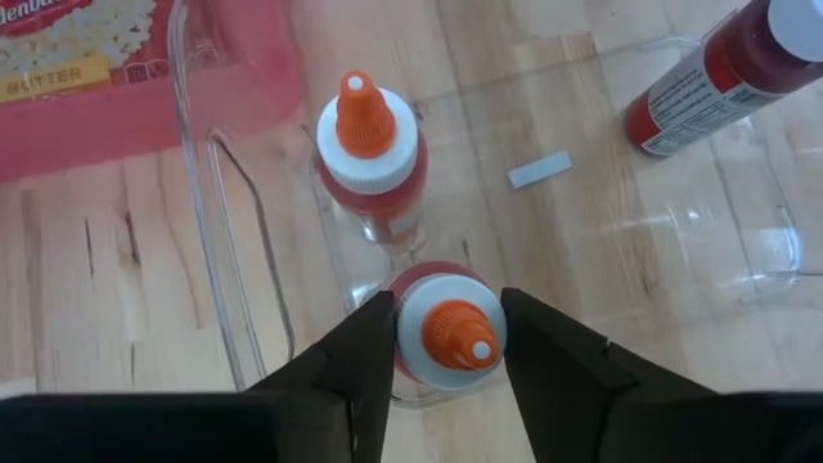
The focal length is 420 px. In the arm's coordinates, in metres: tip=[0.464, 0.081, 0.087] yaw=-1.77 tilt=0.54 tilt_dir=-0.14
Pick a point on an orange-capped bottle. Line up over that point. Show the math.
Orange-capped bottle: pixel (444, 337)
Spot straight below the gripper: (452, 308)
Offset right in the image ≈ -0.003 m
Offset up in the image ≈ -0.007 m
Image right, in the arm's axes = (cos(yaw), sin(yaw)) = (cos(-1.77), sin(-1.77)) = (-0.198, -0.980)
Image up, in the arm's axes = (-sin(yaw), cos(yaw)) = (0.980, -0.198)
Move = offset right × image right + offset up × image up = -0.003 × (-0.198, -0.980) + (-0.007) × (0.980, -0.198) = (-0.006, 0.004) m
New position = tip + move = (0.464, 0.081) + (-0.006, 0.004) = (0.458, 0.085) m
Distance to move = √((-0.006)² + 0.004²) = 0.007 m
Lined up before moving (within 0.02 m)? 0.007 < 0.02, so yes
